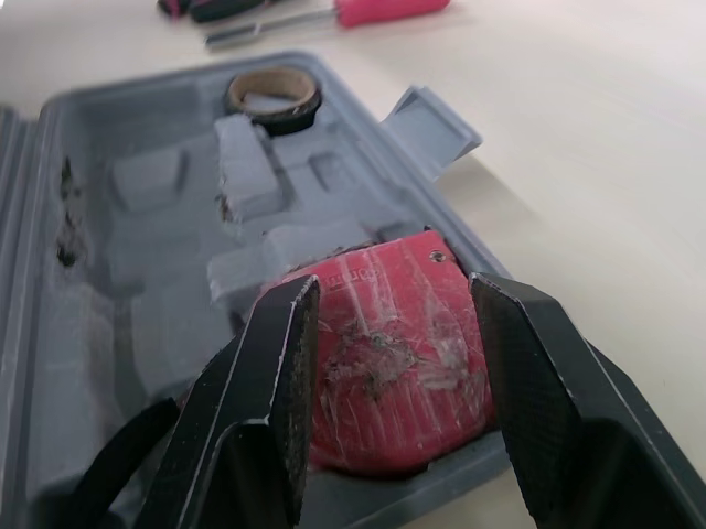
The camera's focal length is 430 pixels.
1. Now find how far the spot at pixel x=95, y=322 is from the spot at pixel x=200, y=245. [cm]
4.2 cm
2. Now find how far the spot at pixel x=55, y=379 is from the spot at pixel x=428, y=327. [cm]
8.8 cm
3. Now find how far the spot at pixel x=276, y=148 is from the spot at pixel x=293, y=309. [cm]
10.5 cm
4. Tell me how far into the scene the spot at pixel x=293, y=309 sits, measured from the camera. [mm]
89 mm
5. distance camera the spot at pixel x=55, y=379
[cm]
10.1 cm
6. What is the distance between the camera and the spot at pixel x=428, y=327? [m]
0.099 m
